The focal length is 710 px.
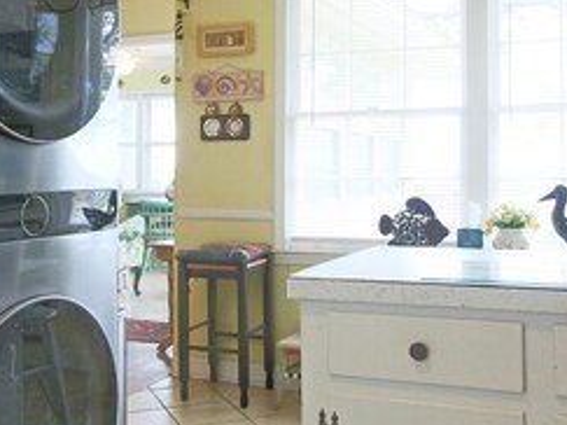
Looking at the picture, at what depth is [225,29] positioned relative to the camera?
13.7 feet

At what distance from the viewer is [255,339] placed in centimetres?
418

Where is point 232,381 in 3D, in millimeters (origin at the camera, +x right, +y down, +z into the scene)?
(-300, 969, 4200)

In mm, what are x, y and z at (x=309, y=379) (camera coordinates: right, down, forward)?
(55, 353, 1551)

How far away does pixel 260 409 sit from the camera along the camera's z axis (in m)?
3.70

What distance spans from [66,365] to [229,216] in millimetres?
2546

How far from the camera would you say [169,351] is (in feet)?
15.4

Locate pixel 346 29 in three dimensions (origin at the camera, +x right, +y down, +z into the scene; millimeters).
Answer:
(366, -1073, 4038)

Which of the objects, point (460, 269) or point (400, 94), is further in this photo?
point (400, 94)

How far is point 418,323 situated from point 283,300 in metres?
2.76

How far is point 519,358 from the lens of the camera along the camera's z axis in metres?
1.39

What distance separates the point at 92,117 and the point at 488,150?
8.43ft

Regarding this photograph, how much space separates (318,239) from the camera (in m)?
4.11

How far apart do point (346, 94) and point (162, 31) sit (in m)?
2.52

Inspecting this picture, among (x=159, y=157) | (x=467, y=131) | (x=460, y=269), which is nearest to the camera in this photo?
(x=460, y=269)

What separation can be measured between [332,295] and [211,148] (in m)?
2.86

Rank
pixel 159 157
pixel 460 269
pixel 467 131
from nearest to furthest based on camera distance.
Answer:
pixel 460 269 → pixel 467 131 → pixel 159 157

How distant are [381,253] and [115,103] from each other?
32.1 inches

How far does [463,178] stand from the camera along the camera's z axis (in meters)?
3.84

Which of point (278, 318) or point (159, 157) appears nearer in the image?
point (278, 318)

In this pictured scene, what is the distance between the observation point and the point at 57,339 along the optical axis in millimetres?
1677

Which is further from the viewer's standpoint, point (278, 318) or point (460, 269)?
point (278, 318)

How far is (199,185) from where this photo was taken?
429 cm
